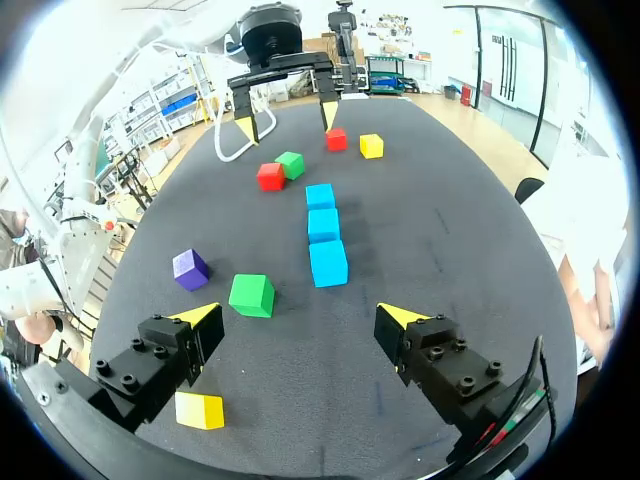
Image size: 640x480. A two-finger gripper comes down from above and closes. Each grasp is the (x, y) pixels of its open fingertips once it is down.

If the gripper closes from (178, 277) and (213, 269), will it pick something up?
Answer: Yes

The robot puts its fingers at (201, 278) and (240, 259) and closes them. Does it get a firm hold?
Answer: No

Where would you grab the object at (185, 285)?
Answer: [[171, 283], [221, 262]]

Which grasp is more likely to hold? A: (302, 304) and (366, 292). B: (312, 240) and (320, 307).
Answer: B

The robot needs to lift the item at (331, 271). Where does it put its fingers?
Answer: [[302, 271], [356, 265]]

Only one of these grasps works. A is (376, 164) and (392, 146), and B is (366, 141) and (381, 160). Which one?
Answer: B

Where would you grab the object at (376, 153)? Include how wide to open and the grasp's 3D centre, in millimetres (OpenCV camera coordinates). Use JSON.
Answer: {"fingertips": [[356, 152], [385, 149]], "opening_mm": 52, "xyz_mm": [108, -137, 322]}

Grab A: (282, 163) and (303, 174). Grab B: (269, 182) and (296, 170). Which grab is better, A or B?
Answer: A

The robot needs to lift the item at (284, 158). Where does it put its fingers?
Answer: [[257, 188], [307, 165]]

